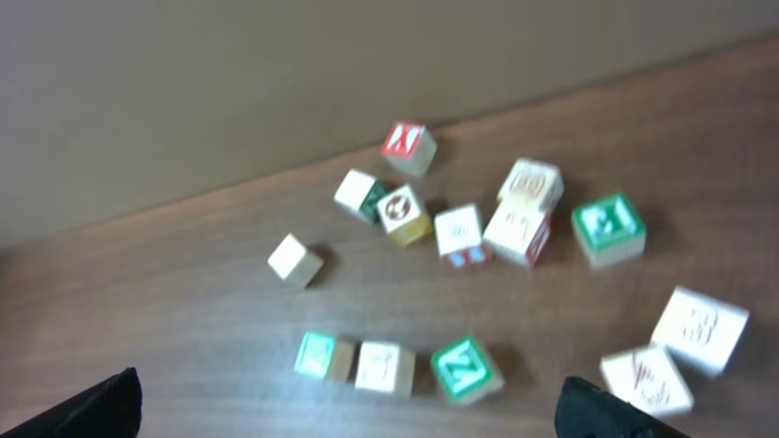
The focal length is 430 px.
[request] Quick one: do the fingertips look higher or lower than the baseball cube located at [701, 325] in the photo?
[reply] The fingertips are lower in the photo.
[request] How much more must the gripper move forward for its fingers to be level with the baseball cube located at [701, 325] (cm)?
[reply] About 10.4 centimetres, forward only.
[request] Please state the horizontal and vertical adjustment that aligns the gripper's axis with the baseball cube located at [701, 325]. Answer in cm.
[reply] The sideways and vertical offset from the gripper's axis to the baseball cube located at [701, 325] is 17.3 centimetres to the right and 5.5 centimetres down.
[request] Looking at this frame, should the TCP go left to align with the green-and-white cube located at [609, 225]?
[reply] No.
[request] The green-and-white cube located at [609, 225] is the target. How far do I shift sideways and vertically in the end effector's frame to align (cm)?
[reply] The gripper should go 15.0 centimetres to the right and 2.5 centimetres down.
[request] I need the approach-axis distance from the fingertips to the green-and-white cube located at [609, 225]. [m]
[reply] That'd be 0.158 metres.
